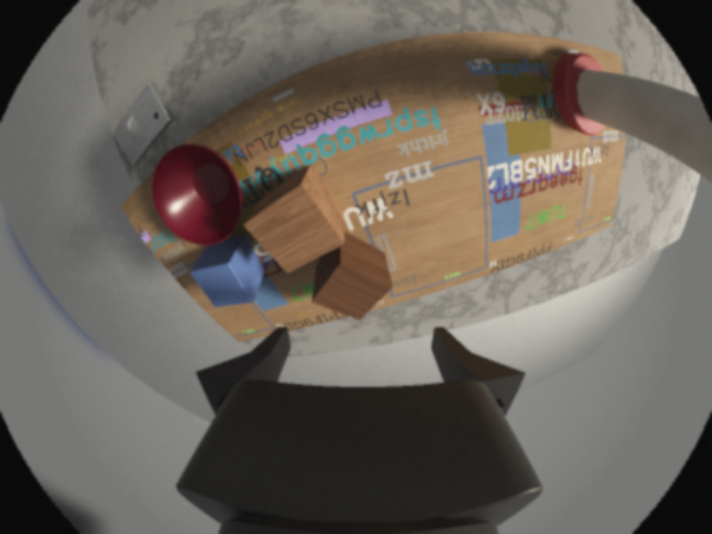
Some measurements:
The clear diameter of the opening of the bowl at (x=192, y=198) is 8.8 cm.
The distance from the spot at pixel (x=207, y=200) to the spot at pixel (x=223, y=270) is 7.1 cm.
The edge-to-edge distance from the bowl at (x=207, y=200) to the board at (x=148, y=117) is 3.6 cm.
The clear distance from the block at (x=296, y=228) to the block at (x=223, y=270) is 4.1 cm.
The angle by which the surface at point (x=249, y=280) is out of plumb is 1°.
